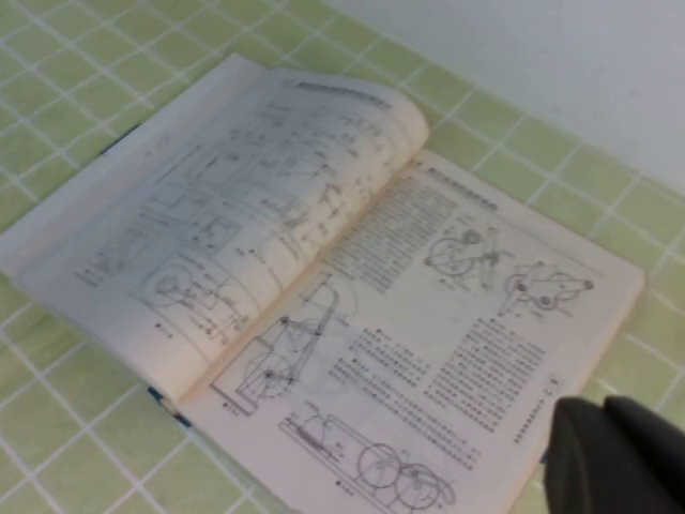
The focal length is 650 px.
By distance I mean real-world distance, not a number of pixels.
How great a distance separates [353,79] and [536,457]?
11.87 inches

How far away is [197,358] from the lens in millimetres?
372

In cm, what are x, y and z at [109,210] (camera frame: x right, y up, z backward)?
(-15.8, 4.2, -44.6)

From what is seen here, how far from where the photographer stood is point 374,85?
19.15 inches

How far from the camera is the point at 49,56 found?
0.542 m

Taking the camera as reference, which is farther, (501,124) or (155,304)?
(501,124)

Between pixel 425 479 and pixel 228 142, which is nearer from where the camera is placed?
pixel 425 479

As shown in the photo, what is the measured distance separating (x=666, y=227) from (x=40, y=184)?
451 mm

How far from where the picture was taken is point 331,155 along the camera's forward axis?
0.436m

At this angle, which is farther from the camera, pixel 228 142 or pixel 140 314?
pixel 228 142

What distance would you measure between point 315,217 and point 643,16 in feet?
0.761

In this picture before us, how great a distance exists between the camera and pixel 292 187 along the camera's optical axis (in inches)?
16.49

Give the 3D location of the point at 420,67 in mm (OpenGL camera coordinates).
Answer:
(65, 168, -537)

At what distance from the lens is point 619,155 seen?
1.573 ft

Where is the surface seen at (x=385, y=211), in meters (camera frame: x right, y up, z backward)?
(0.032, 0.042, -0.453)

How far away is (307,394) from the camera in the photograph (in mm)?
377

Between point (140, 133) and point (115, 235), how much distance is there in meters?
0.108

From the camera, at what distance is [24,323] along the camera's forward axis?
41.3 cm

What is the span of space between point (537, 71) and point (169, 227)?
0.929 feet

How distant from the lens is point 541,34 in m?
0.448

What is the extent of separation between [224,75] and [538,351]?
0.326 m
